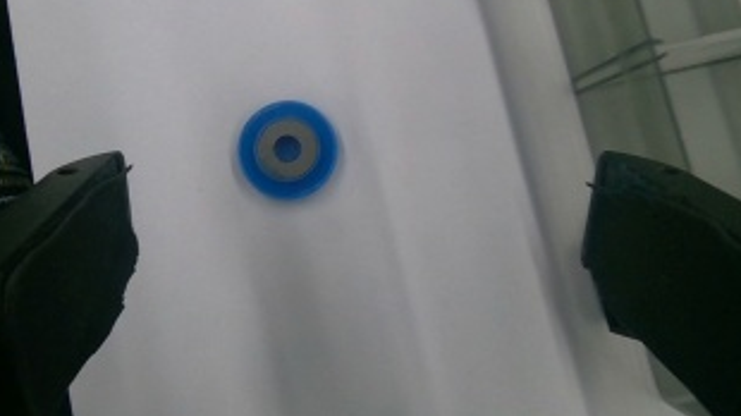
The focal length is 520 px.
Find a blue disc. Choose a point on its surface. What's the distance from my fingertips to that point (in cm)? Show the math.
Where the fingertips would meet: at (351, 171), depth: about 11.2 cm
Blue disc: at (288, 147), depth: about 15.3 cm
Ahead = object depth - fingertip depth = 15.3 - 11.2 = 4.1 cm
Right of the fingertips: about -1.5 cm
Down from the fingertips: about -0.5 cm
Straight-line distance = sqrt(ahead^2 + right^2 + down^2) = sqrt(4.1^2 + (-1.5)^2 + (-0.5)^2) = 4.4 cm
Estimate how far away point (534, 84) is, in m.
0.163
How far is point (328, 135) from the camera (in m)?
0.153
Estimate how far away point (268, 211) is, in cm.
15.8
